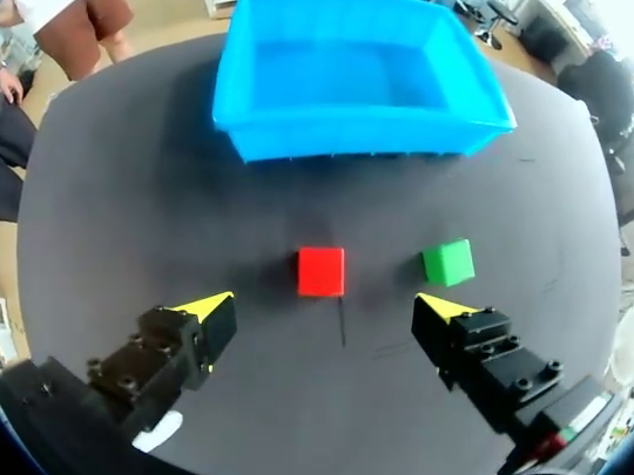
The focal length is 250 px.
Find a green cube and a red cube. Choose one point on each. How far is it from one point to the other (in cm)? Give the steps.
Green cube: at (450, 263), depth ≈ 16.2 cm
Red cube: at (322, 270), depth ≈ 15.5 cm
Offset in the image plane ≈ 9.4 cm
Depth offset = 16.2 - 15.5 = 0.7 cm
Total distance = sqrt(offset in the image plane^2 + depth offset^2) = sqrt(9.4^2 + 0.7^2) = 9.4 cm
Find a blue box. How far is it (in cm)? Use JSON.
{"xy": [253, 133], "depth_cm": 15.0}
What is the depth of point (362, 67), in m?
0.227
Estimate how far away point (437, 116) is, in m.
0.141
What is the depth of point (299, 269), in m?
0.155
